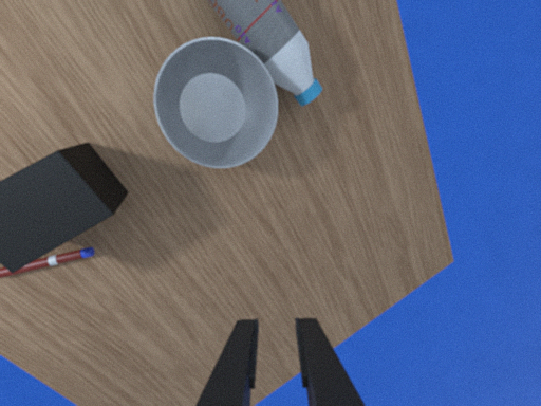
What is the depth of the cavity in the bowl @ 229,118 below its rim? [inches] 2.1 in
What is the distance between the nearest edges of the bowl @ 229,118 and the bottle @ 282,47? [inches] 0.3 in
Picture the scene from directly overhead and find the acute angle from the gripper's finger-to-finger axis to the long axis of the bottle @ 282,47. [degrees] 50 deg
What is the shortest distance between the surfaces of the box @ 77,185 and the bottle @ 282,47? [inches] 7.1 in
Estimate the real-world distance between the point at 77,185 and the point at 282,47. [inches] 8.6 in
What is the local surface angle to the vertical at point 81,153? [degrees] 0 deg
